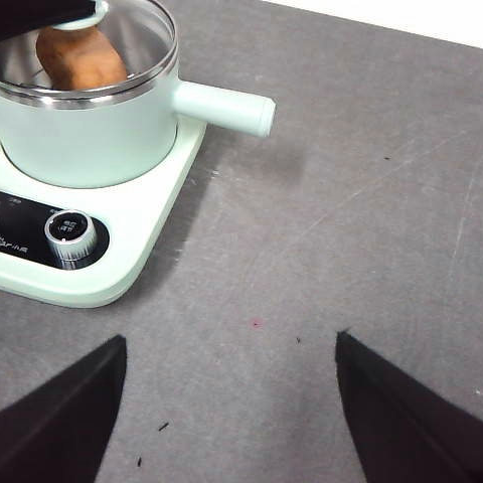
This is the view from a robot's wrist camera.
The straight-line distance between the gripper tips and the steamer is 254 mm.
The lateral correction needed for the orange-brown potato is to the left.
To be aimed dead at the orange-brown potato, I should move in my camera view up.
